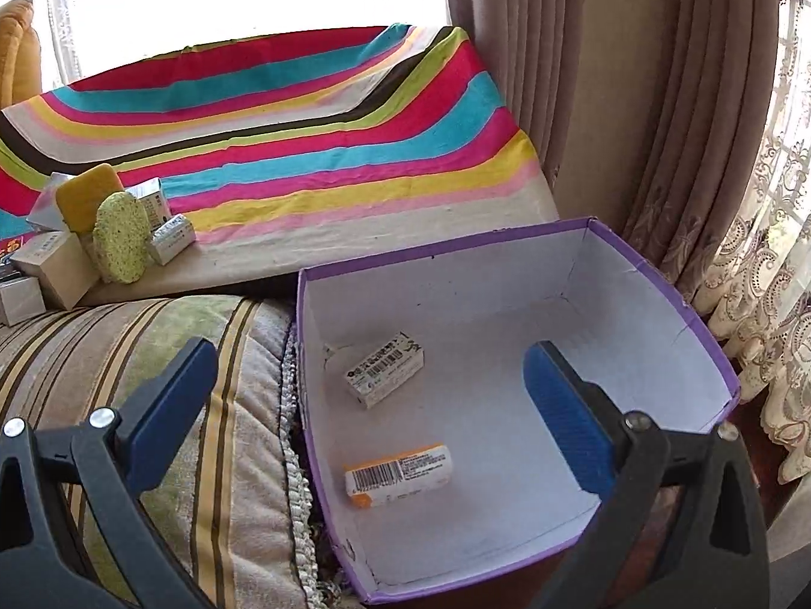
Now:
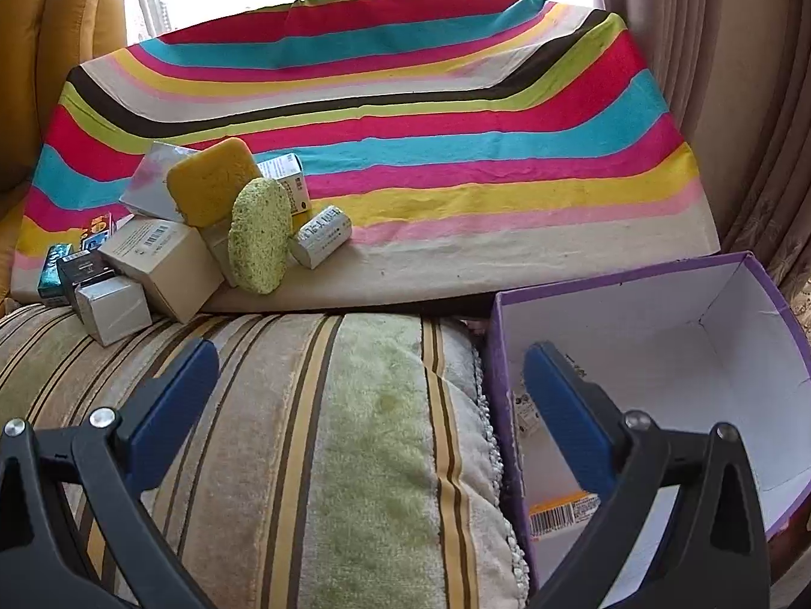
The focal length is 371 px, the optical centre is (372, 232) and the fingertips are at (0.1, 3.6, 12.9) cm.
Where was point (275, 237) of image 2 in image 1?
[132, 238]
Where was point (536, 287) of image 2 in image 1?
[336, 263]
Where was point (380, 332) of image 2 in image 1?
[200, 302]
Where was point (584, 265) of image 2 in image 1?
[393, 243]
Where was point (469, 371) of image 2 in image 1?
[277, 334]
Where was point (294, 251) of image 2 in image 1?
[151, 252]
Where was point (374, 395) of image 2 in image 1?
[176, 336]
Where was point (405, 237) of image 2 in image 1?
[238, 236]
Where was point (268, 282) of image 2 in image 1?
[126, 273]
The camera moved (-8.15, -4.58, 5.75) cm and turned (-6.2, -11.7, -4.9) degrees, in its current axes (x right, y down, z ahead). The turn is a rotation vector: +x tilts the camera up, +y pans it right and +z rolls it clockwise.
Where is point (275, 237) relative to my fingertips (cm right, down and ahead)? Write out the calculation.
Same point in image 1: (132, 238)
Lens distortion: significant, but it mostly cancels in the depth
Without the rotation = (132, 238) rotated by (6.2, 11.7, 4.9) degrees = (229, 183)
Shift in y = 183 - 237 = -54 px
Pixels from centre = 183 - 232 = -49 px
Depth = (focal length * move down - pixels from centre * move ahead) / shift = (371 * (-4.58) - (-49) * 5.75) / (-54) = (-1699.18 - (-281.75)) / (-54) = -1417.43 / (-54) = 26.2 cm
Right of the camera ~ -7.1 cm
Down from the camera ~ 0.4 cm
Offset = (right, down, depth) - fingertips = (-7.1, 0.4, 26.2) - (0.1, 3.6, 12.9) = (-7.2, -3.2, 13.3) cm
Between the fingers? no
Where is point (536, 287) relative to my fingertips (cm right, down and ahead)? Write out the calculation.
Same point in image 1: (336, 263)
Lens distortion: too large to triangulate
Estimated depth ~ 23.7 cm
Right of the camera ~ 11.4 cm
Down from the camera ~ 3.8 cm
Offset = (right, down, depth) - fingertips = (11.4, 3.8, 23.7) - (0.1, 3.6, 12.9) = (11.3, 0.2, 10.8) cm
Between the fingers? no
